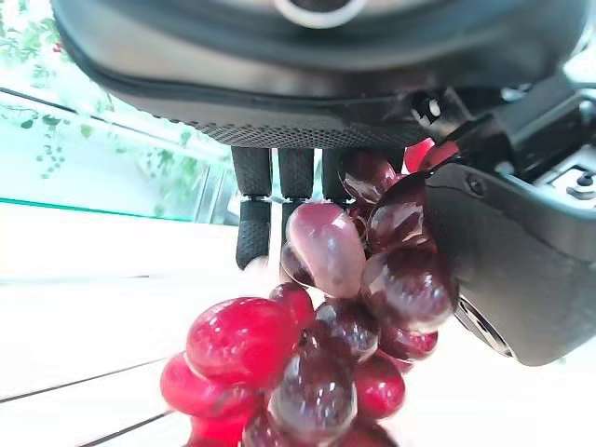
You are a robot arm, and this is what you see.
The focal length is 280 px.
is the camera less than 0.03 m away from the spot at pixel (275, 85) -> no
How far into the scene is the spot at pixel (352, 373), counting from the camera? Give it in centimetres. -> 7.6 cm
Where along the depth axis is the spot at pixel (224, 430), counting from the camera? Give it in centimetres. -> 8.9 cm
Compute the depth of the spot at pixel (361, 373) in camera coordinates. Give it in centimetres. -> 9.8 cm
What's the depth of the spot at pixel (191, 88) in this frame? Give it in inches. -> 2.3 in
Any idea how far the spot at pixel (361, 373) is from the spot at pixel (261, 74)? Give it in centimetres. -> 9.4 cm
